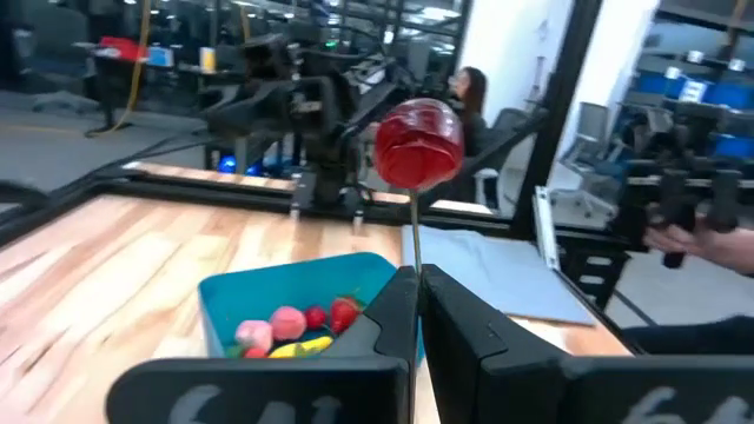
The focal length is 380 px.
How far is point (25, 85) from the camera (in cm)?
373.0
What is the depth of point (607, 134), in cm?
362.5
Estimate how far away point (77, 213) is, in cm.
52.8
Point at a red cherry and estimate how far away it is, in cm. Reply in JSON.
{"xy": [417, 143], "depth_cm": 9.1}
